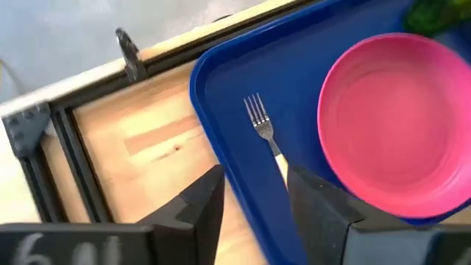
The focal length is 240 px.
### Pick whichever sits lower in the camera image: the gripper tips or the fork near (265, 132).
The gripper tips are lower in the camera image.

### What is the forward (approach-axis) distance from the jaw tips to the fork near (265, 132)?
That'd be 22.5 cm.

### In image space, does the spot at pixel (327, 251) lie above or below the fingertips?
The spot at pixel (327, 251) appears below the fingertips in the shot.

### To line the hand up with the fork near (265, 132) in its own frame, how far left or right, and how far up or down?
It's 2.9 cm to the right and 5.9 cm down in the gripper's frame.

